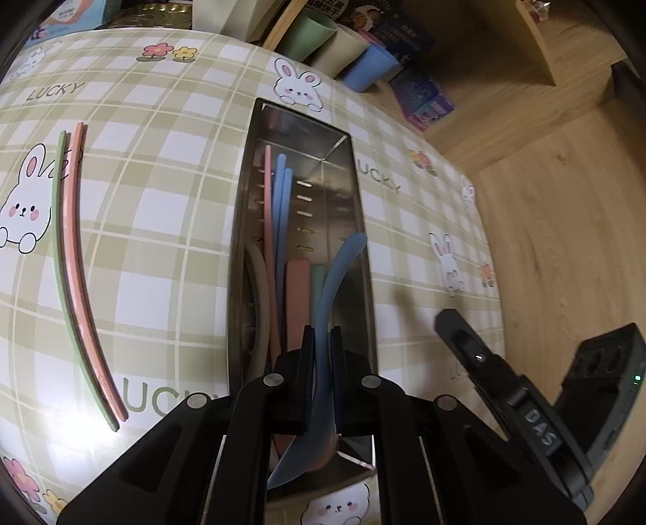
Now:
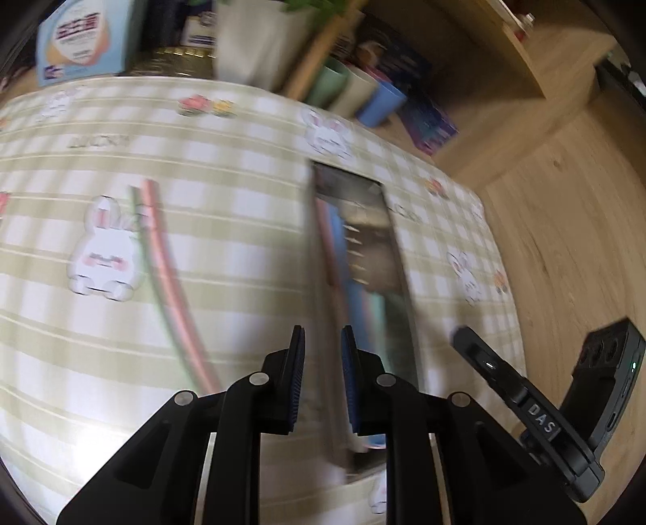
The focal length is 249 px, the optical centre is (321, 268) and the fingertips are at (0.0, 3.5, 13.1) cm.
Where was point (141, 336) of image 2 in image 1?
[38, 294]
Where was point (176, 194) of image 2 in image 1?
[106, 138]
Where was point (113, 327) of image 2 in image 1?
[19, 283]
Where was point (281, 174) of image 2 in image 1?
[233, 120]
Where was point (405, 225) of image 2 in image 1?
[379, 192]
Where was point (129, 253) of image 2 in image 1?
[46, 202]
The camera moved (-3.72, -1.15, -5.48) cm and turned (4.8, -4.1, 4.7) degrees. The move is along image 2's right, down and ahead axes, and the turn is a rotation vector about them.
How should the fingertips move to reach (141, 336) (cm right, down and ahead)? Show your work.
In image 1: (38, 294)
Lens distortion: too large to triangulate
Depth ≈ 14.0 cm
Right of the camera ≈ -12.9 cm
Down from the camera ≈ 4.9 cm
Offset = (right, down, depth) - fingertips = (-12.9, 4.9, 14.0) - (0.0, 3.5, 13.1) = (-12.9, 1.4, 0.9) cm
If I closed now, would that point be between the fingertips? no
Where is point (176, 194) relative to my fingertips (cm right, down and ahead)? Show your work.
In image 1: (106, 138)
Lens distortion: too large to triangulate
Depth ≈ 19.5 cm
Right of the camera ≈ -13.4 cm
Down from the camera ≈ -6.9 cm
Offset = (right, down, depth) - fingertips = (-13.4, -6.9, 19.5) - (0.0, 3.5, 13.1) = (-13.4, -10.4, 6.4) cm
If I closed now, would that point be between the fingertips? no
